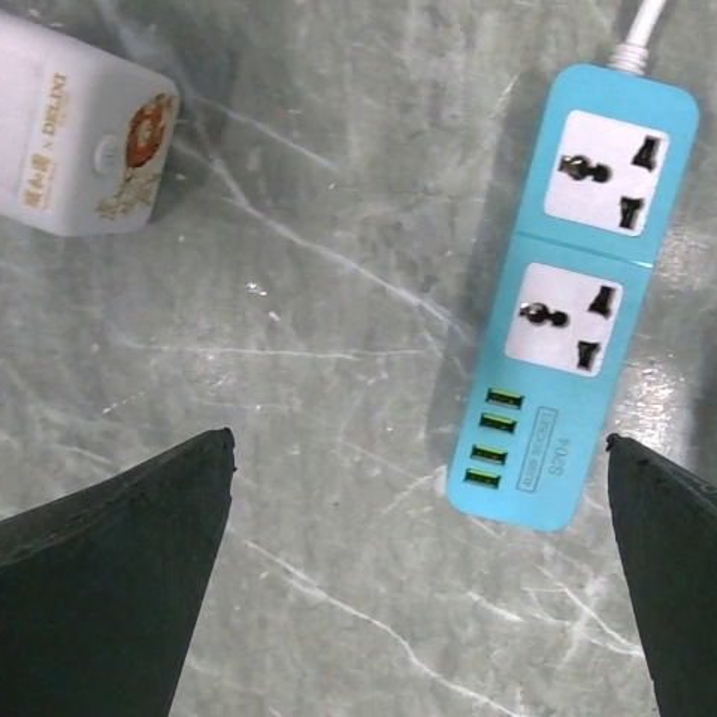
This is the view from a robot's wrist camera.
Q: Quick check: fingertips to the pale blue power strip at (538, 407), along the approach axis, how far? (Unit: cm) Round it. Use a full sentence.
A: Along the gripper's pointing direction, the pale blue power strip at (538, 407) lies ahead of the fingertips by 5cm.
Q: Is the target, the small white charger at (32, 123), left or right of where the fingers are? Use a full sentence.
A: In the photo, the small white charger at (32, 123) is found to the left of the gripper.
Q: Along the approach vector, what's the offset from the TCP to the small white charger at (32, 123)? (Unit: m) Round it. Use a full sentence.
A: Counting only the direction the gripper points, the small white charger at (32, 123) is ahead of the jaw tips by 0.09m.
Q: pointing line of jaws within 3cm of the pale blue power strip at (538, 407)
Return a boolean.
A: false
